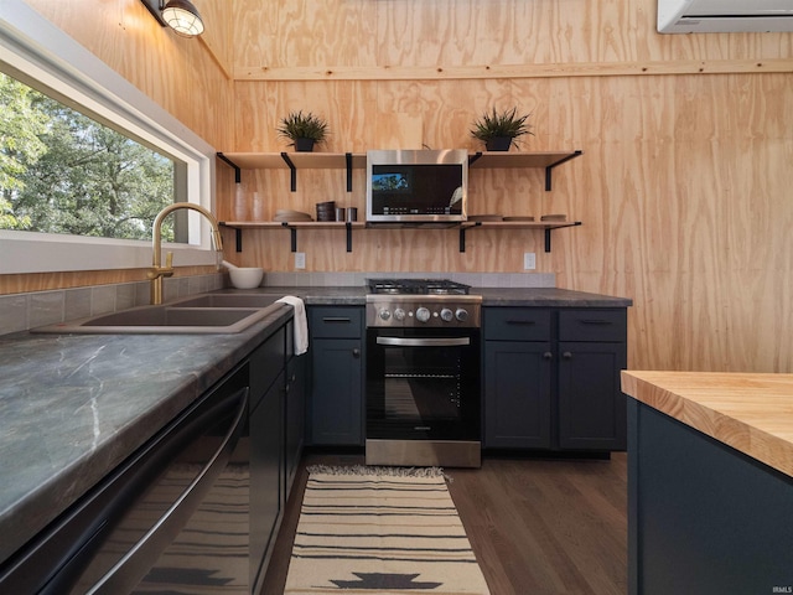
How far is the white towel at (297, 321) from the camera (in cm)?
183.7
